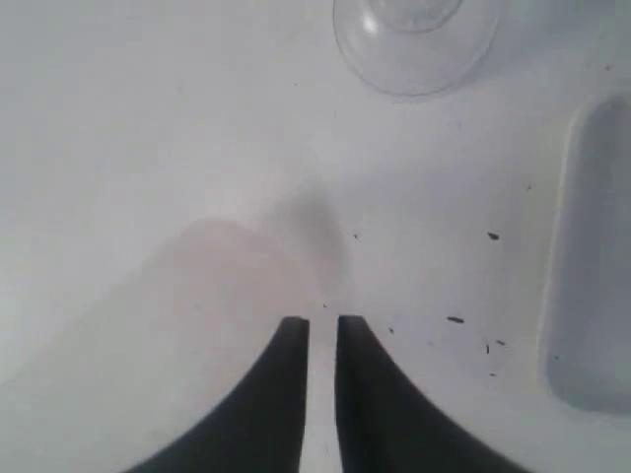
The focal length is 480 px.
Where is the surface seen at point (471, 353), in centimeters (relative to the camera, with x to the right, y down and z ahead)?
(9.1, 8.0, 28.2)

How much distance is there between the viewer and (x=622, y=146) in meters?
0.26

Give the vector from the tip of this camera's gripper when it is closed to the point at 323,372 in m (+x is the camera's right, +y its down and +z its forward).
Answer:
(0.005, 0.066, 0.181)

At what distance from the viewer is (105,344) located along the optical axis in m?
0.33

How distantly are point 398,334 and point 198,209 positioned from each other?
148 millimetres

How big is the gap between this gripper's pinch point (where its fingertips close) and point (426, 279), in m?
0.18

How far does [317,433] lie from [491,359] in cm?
11.5

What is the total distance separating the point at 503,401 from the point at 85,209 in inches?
11.44

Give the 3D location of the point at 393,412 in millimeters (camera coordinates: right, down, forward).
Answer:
(12, 30, 75)

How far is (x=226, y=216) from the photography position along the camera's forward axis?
309mm

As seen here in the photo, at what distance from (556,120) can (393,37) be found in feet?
0.33

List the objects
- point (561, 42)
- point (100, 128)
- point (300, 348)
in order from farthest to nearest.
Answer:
1. point (100, 128)
2. point (561, 42)
3. point (300, 348)

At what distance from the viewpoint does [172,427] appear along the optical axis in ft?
1.06

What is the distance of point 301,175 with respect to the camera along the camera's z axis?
0.30 m

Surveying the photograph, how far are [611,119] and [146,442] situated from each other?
345 millimetres

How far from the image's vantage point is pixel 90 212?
33.2 cm

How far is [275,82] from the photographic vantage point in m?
0.30

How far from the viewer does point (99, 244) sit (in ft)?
1.09

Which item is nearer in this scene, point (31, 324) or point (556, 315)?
point (556, 315)

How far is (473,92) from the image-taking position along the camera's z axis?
0.912 feet

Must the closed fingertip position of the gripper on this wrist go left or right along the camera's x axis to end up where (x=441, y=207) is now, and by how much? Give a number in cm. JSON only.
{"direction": "right", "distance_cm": 7.3}

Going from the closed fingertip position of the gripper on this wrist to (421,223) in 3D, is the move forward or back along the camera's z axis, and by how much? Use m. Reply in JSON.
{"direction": "forward", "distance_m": 0.168}

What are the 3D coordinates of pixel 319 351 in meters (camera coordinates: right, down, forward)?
(0.004, 0.084, 0.300)

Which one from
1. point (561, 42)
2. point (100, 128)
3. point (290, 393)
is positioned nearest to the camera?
point (290, 393)

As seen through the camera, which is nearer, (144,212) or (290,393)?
(290,393)

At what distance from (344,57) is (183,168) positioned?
12.3 cm
